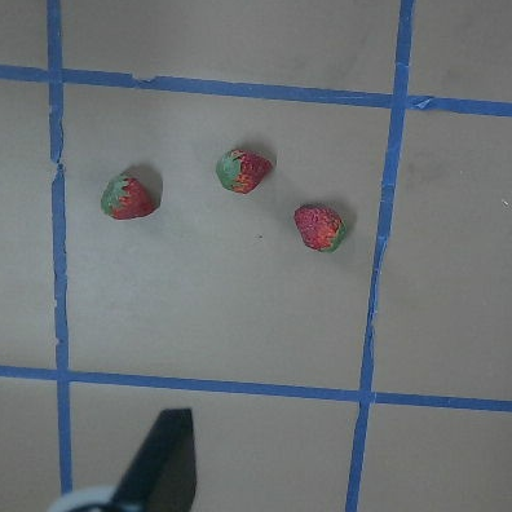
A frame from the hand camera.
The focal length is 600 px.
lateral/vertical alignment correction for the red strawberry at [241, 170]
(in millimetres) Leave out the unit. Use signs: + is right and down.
[-74, -55]
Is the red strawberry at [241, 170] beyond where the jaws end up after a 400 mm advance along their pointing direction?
no
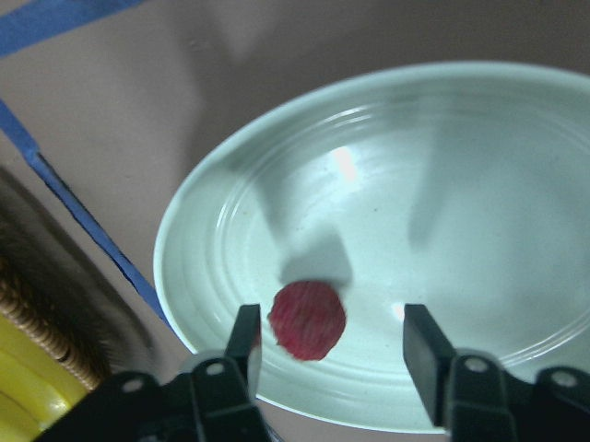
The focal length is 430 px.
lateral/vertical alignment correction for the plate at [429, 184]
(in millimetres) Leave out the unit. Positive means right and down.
[30, -53]
